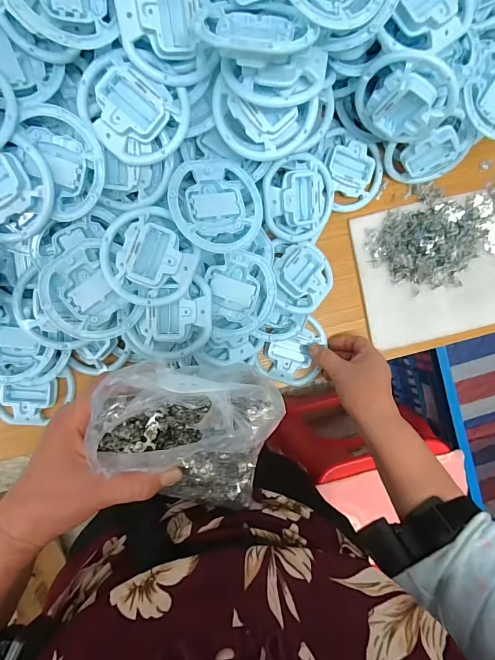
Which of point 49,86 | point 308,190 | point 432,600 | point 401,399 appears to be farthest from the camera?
point 401,399

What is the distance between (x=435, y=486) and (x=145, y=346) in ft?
1.070

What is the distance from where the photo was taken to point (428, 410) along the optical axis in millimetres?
1069

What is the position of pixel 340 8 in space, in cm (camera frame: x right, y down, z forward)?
(8.0, -27.8, 33.2)

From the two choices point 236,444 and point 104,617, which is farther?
point 104,617

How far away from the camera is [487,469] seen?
1.209 metres

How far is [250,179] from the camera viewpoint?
43.7 centimetres

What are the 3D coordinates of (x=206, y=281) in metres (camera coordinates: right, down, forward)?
(-0.047, -0.056, 0.440)

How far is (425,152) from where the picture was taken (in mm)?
477

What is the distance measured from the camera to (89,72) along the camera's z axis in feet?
1.204

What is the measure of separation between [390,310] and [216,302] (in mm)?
245

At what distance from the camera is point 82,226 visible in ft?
1.358

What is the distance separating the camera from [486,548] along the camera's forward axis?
0.316 m

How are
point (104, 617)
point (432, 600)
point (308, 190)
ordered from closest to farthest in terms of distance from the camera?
point (104, 617) < point (432, 600) < point (308, 190)

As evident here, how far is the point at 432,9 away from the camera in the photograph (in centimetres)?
36.9

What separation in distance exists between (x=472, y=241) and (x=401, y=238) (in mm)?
102

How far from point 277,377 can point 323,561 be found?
264 millimetres

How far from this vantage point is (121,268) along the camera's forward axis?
393mm

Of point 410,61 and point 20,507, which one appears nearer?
point 20,507

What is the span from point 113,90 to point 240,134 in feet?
0.417

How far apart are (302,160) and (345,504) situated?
0.705 meters

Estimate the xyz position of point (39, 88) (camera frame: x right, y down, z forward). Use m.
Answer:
(-0.205, -0.238, 0.379)

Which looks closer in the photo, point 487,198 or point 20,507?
point 20,507
